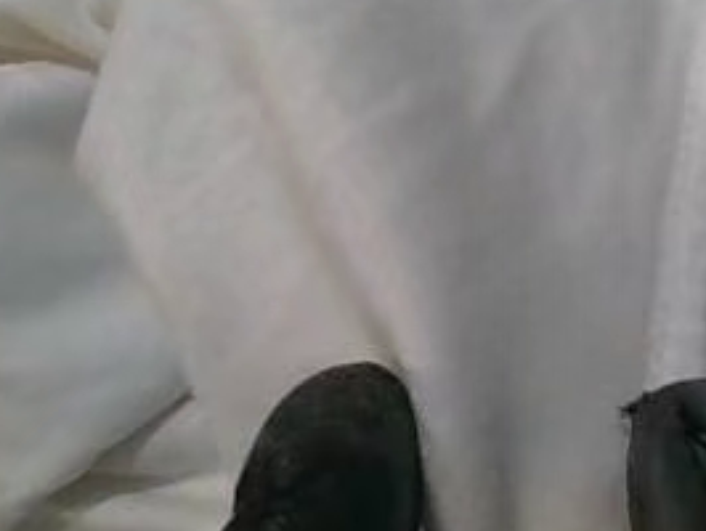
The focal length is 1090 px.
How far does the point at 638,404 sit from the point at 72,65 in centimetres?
12.5

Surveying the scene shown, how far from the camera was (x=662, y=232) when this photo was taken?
11.3 cm

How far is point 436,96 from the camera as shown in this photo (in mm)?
114

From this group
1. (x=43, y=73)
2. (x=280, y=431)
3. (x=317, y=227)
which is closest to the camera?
(x=280, y=431)

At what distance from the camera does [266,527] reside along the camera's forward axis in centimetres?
7.2

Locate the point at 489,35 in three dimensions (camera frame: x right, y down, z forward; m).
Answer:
(0.015, -0.025, 0.119)

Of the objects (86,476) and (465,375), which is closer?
(465,375)

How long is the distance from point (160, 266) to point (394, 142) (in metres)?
0.034

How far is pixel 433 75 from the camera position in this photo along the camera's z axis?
115 mm

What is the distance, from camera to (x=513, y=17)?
0.395 ft

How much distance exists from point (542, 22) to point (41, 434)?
114mm

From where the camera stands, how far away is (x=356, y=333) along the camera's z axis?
0.108 m

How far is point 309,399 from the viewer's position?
9.0 centimetres

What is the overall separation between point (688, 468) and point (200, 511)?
0.123 m

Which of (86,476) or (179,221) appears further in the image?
(86,476)

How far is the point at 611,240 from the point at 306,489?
5.1 cm

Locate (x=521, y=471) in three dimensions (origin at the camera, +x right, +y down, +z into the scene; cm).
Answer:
(1.6, 2.0, 10.0)

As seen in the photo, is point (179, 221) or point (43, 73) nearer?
point (179, 221)

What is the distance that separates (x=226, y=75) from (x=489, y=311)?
0.138 feet

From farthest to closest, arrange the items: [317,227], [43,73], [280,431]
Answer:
1. [43,73]
2. [317,227]
3. [280,431]

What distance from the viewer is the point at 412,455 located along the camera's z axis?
0.287 ft

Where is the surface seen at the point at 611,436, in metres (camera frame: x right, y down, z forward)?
(0.025, 0.017, 0.103)

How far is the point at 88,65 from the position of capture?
180 mm
